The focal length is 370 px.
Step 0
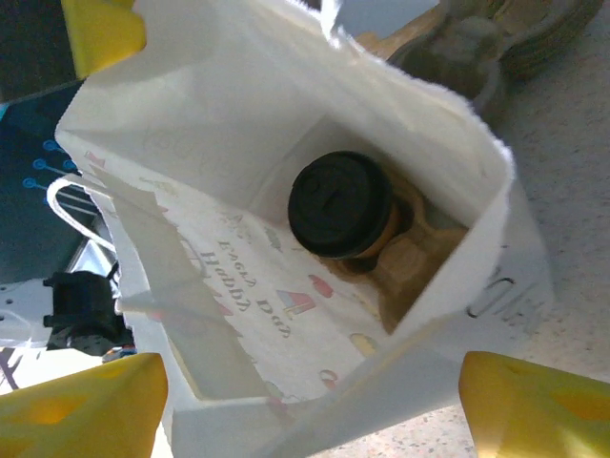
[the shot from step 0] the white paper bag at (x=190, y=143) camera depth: 24.3cm
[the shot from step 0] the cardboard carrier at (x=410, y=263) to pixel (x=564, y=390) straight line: 22.2cm
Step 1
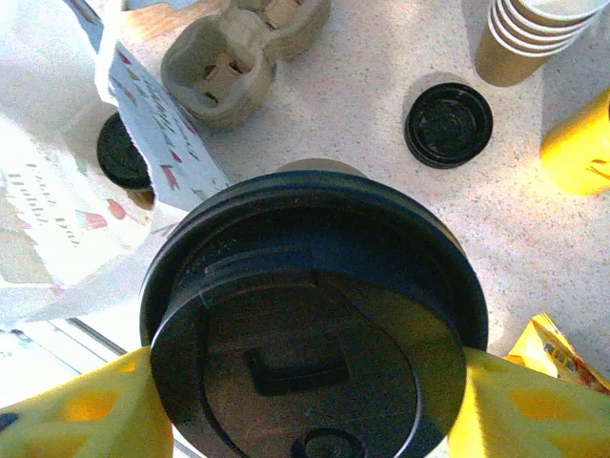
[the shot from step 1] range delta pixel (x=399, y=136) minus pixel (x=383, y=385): 36.9cm
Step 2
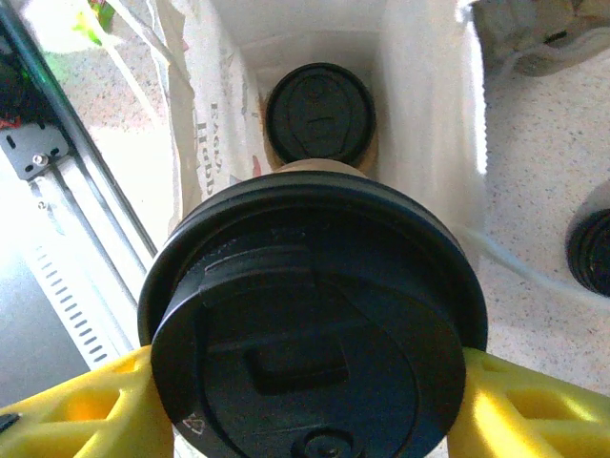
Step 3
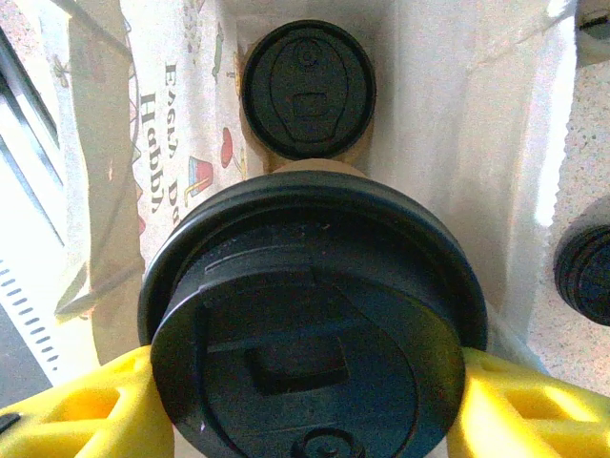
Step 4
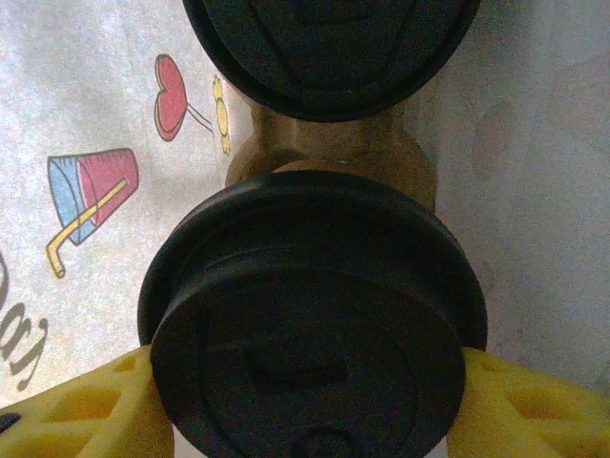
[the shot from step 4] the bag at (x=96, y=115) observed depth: 9.8cm
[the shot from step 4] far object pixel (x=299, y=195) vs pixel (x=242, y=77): pixel (x=242, y=77)
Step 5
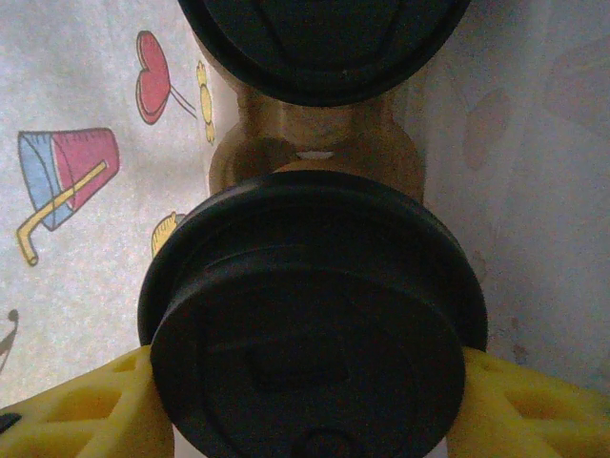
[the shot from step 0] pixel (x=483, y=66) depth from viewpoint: 28.5cm
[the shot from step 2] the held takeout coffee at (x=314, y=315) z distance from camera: 7.2cm
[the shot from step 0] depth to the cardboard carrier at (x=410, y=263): 28.9cm
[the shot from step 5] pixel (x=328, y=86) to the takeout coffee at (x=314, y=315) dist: 6.9cm
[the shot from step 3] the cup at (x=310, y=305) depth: 7.0cm
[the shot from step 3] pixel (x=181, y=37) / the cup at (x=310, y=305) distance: 16.2cm
